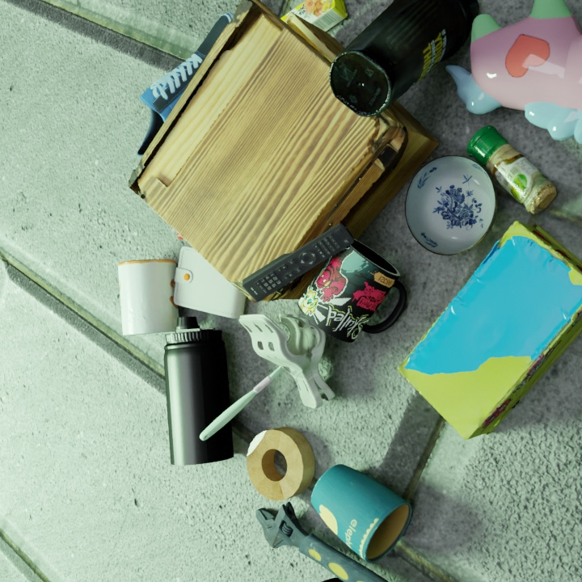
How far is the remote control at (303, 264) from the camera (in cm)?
84.2
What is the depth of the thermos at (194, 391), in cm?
102.9
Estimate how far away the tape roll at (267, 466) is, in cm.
99.0
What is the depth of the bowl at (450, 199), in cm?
85.5
